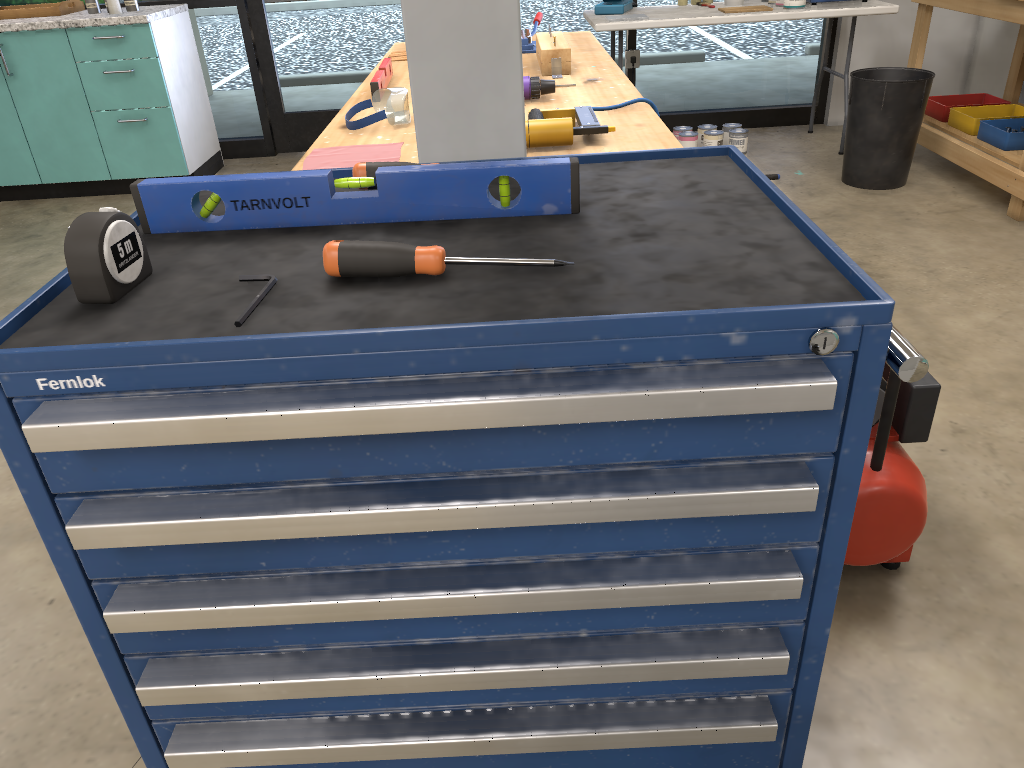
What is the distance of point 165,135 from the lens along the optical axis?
4.238m

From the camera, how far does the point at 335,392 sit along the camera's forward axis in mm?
590

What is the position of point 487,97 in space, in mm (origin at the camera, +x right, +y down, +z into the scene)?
(-30, -355, 995)

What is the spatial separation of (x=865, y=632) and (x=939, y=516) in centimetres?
43.4

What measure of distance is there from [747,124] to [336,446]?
4.924 m

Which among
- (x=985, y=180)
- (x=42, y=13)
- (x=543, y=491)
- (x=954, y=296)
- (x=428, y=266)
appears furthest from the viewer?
(x=42, y=13)

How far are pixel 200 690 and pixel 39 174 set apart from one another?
450.4 centimetres

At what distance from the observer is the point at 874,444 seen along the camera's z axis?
1481 millimetres

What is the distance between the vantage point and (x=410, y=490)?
0.636 meters

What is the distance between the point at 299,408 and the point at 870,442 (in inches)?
50.90

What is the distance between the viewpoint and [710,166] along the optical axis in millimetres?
930

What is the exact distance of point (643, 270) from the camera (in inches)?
26.56

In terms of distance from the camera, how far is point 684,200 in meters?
0.828

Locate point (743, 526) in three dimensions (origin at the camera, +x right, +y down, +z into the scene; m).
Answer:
(0.195, 0.120, 0.674)

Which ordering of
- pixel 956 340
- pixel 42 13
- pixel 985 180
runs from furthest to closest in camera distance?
pixel 42 13 > pixel 985 180 > pixel 956 340

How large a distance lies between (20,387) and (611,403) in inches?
17.21

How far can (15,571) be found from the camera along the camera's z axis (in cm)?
182.2

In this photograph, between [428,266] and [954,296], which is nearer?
[428,266]

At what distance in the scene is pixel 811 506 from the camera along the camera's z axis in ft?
2.038

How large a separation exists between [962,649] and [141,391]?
1.509m

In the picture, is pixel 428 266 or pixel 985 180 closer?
pixel 428 266

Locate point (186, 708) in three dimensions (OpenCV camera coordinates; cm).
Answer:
(-31.6, 31.5, 77.9)

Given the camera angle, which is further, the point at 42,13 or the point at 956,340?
the point at 42,13
